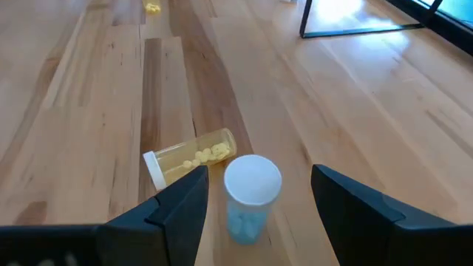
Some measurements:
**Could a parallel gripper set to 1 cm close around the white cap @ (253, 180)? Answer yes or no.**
no

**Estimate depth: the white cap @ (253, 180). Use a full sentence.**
The white cap @ (253, 180) appears at a camera distance of 10.7 cm.

